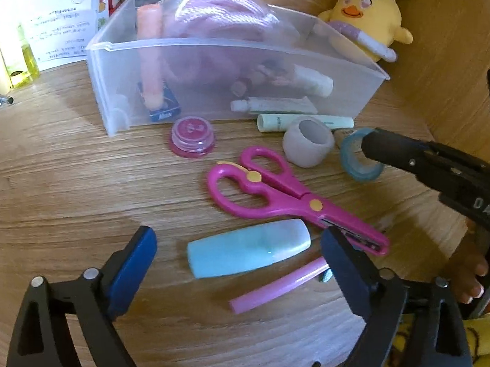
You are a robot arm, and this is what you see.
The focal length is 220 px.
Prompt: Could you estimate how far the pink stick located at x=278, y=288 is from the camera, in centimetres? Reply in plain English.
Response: In camera coordinates, the pink stick located at x=278, y=288 has a depth of 10.7 centimetres.

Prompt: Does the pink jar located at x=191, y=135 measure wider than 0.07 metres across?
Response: nope

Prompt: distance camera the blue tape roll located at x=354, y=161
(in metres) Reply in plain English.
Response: Relative to the camera, the blue tape roll located at x=354, y=161 sits at a depth of 0.149 metres.

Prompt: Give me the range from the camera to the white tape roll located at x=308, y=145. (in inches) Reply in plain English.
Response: Seen from the camera, the white tape roll located at x=308, y=145 lies at a depth of 6.1 inches.

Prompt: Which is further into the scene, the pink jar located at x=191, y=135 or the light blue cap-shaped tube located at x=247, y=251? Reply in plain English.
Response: Of the pink jar located at x=191, y=135 and the light blue cap-shaped tube located at x=247, y=251, the one with the larger depth is the pink jar.

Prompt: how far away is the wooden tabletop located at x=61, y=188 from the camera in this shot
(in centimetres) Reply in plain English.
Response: Along the camera's viewing axis, the wooden tabletop located at x=61, y=188 is 11.7 centimetres out.

